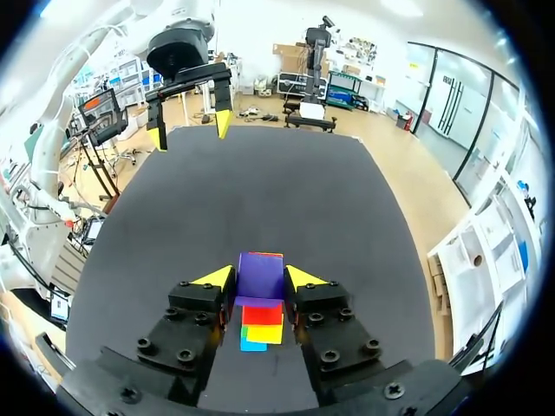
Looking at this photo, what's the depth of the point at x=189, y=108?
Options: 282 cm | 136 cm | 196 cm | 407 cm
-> 282 cm
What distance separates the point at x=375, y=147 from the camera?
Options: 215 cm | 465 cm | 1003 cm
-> 215 cm
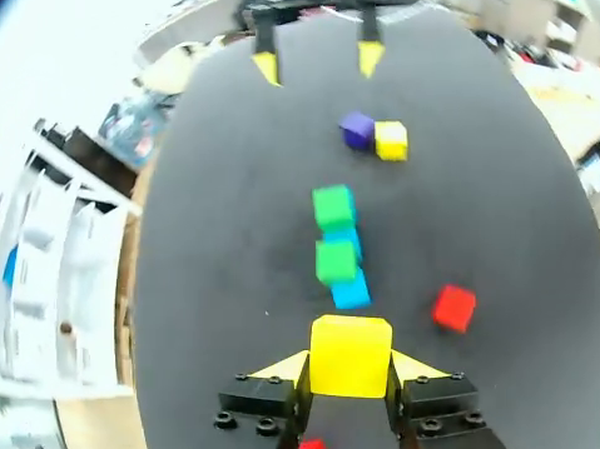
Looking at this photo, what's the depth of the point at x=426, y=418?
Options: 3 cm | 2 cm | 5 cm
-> 5 cm
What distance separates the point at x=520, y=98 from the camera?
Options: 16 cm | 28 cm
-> 28 cm
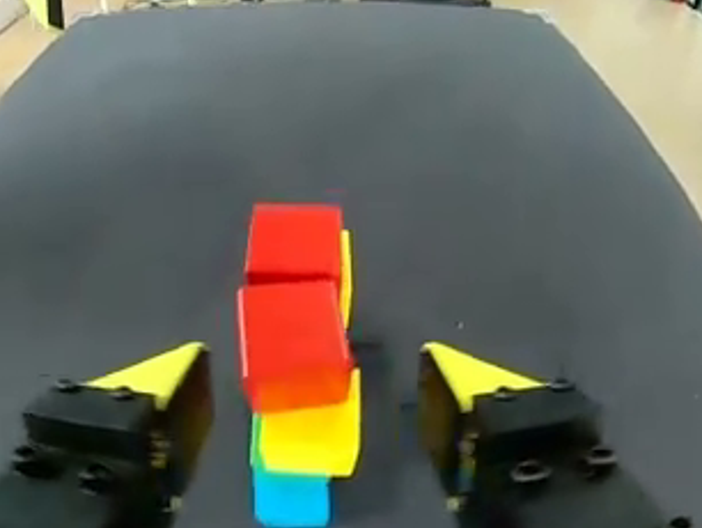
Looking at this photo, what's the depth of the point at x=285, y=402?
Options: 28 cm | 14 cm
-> 14 cm
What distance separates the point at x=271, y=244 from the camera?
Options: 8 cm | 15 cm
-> 15 cm
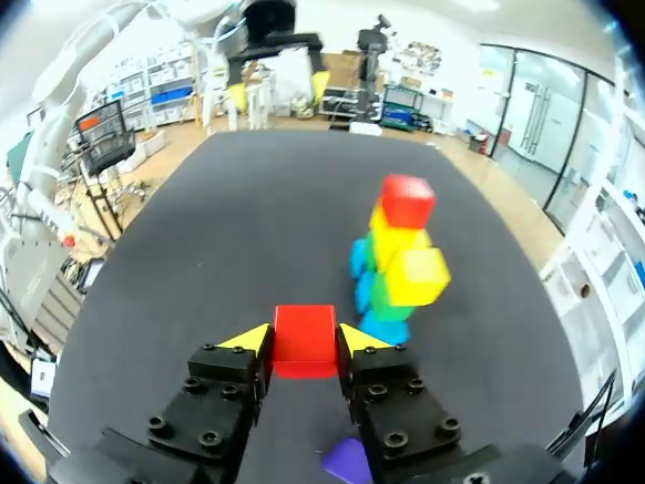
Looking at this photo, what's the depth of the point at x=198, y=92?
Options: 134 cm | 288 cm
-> 288 cm
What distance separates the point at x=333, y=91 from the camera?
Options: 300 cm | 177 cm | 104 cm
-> 300 cm
